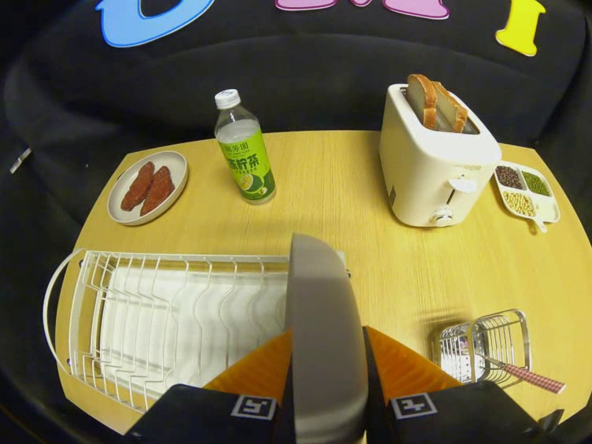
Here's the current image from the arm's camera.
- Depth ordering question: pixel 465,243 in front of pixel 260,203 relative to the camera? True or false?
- true
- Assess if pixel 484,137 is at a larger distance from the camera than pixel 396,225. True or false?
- false
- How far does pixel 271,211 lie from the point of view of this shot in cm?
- 40.9 cm
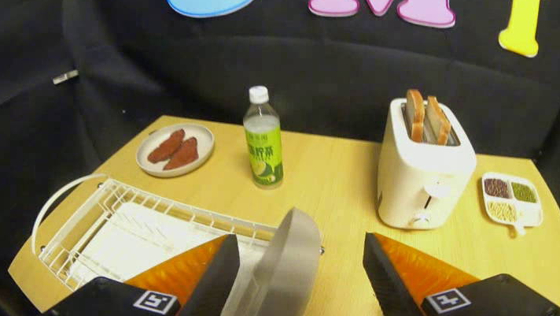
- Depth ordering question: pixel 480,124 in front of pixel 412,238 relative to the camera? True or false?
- false
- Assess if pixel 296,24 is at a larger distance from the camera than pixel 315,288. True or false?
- true
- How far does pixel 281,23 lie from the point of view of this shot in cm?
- 51.9 cm
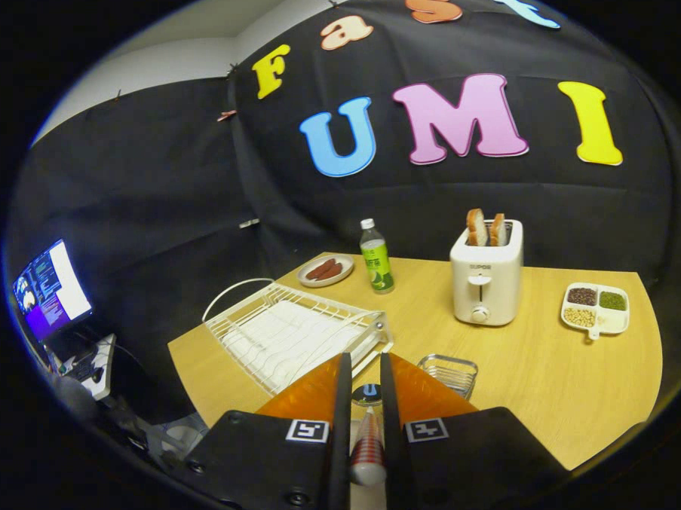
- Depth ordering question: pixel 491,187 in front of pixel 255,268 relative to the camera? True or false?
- true
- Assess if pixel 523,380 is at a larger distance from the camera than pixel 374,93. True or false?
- false
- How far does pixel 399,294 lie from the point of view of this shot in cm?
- 58.6 cm
